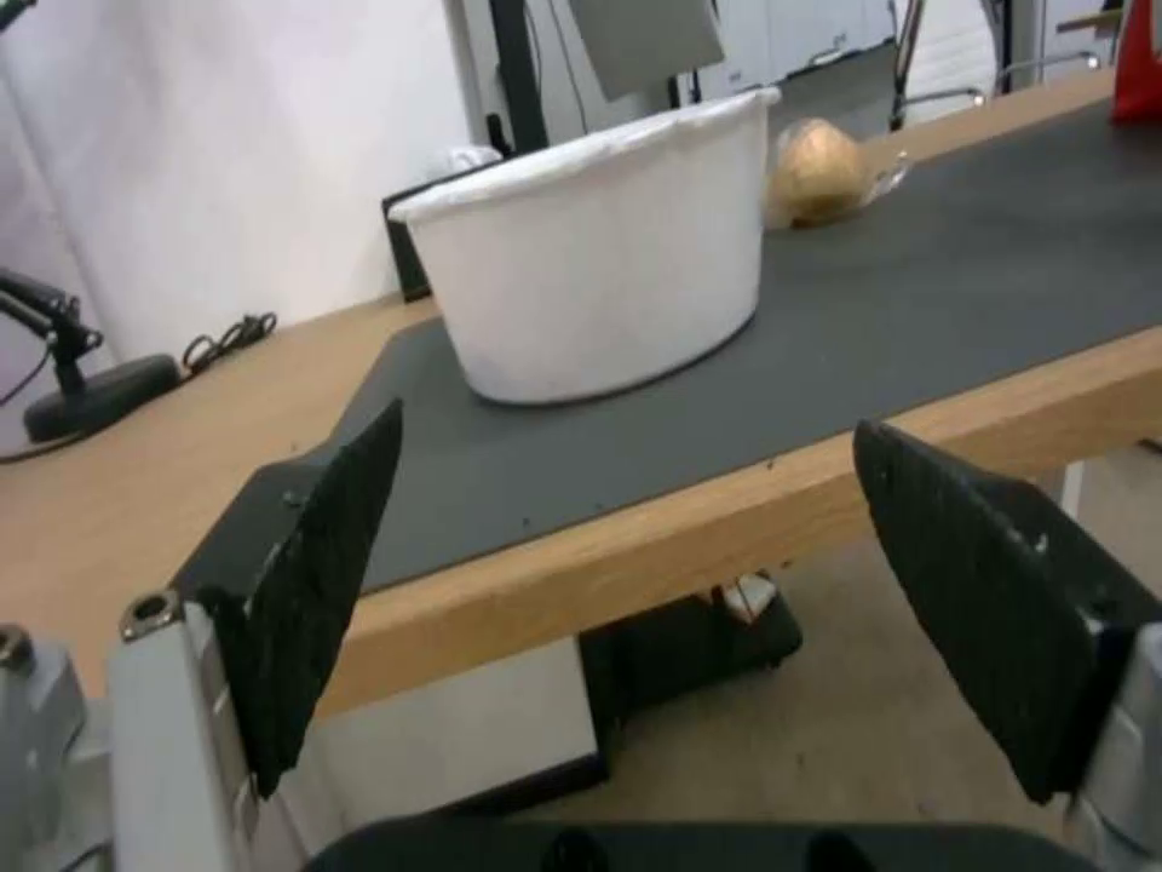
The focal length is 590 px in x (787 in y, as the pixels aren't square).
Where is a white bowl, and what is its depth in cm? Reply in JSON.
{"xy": [591, 262], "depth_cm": 27.0}
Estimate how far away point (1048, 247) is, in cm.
31.8
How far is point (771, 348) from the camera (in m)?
0.30
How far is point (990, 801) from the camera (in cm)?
91.3
